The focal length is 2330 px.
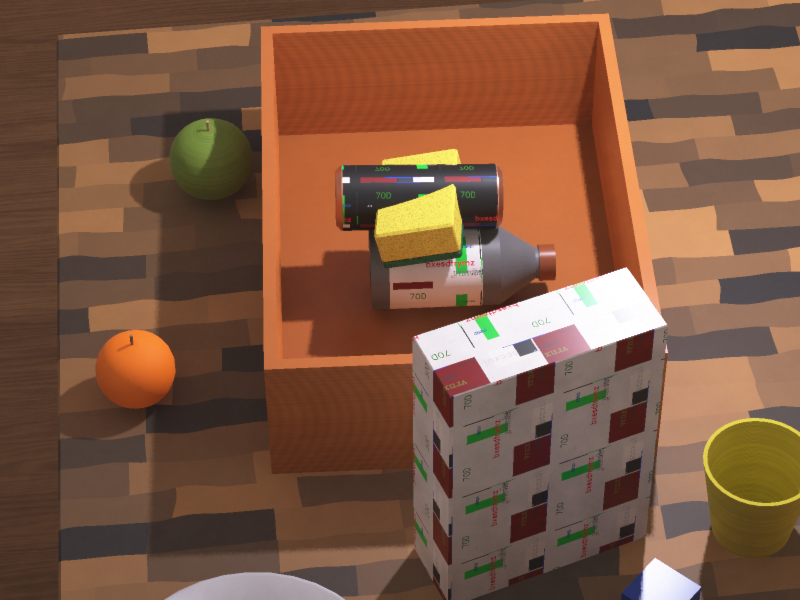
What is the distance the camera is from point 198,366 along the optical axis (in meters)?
1.890

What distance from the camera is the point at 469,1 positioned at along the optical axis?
136.90 inches

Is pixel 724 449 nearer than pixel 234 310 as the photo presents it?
Yes

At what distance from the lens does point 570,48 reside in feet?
6.640

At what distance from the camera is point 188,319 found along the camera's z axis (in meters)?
1.927

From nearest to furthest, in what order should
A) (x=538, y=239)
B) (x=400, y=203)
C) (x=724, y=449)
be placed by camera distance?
1. (x=724, y=449)
2. (x=400, y=203)
3. (x=538, y=239)

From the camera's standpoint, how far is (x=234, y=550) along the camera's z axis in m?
1.758

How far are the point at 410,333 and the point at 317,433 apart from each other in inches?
6.56

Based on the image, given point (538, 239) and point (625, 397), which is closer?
point (625, 397)

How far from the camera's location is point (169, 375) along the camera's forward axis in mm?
1836

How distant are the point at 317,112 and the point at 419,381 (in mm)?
513

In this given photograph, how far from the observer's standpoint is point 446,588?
170.5 cm

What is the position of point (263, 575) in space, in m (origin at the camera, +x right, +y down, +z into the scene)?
(-0.100, 0.203, 1.715)

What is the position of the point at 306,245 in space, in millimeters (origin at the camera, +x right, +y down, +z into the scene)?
(-79, -46, 1982)

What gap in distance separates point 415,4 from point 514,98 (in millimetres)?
1438

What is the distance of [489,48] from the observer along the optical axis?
2.019m

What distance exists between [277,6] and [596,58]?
150.3 cm
